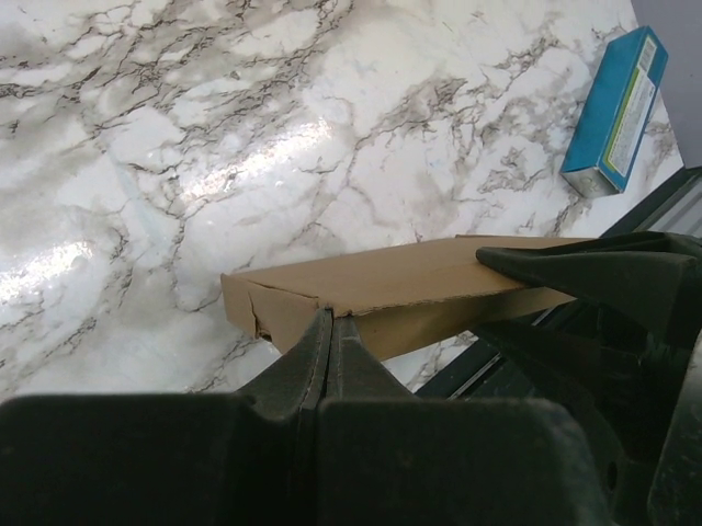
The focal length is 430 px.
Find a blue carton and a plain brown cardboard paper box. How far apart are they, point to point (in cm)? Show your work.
Blue carton: pixel (603, 148), depth ~ 40.8 cm
Plain brown cardboard paper box: pixel (415, 295), depth ~ 16.2 cm
Gap across the image ~ 25.0 cm
Depth gap = 40.8 - 16.2 = 24.6 cm
Distance = sqrt(gap across the image**2 + depth gap**2) = sqrt(25.0**2 + 24.6**2) = 35.1 cm
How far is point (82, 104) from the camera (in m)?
0.252
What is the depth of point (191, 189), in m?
0.278
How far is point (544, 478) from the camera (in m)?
0.030
